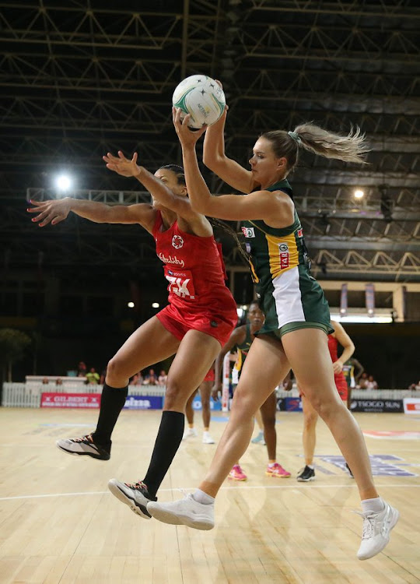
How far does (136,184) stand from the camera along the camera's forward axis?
23.5 m

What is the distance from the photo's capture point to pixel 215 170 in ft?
11.9

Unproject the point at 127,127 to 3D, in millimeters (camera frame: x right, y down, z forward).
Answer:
(-2880, -5720, 20938)

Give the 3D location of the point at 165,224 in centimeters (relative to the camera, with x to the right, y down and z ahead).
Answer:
(-30, -45, 407)

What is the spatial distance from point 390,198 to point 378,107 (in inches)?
167

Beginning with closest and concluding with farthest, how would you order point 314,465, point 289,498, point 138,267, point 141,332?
point 141,332, point 289,498, point 314,465, point 138,267

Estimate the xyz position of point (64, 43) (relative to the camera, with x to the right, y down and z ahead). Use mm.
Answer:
(-3955, -6718, 16328)

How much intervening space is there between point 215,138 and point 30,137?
62.1 ft

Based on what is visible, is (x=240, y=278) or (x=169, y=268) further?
(x=240, y=278)

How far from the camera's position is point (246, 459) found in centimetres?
812

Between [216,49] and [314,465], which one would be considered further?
[216,49]

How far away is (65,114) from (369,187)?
11694 millimetres

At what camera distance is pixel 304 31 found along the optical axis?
1705cm

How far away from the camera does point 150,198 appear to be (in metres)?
20.5

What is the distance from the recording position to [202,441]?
33.1ft

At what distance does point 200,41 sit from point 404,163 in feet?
33.5

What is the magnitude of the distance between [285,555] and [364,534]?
662mm

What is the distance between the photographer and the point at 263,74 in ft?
59.8

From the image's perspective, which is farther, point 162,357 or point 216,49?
point 216,49

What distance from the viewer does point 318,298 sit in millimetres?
3398

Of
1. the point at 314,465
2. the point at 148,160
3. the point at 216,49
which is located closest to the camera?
the point at 314,465

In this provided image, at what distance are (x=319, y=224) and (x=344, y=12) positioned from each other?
39.3 feet

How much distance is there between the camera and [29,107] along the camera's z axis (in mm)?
20641
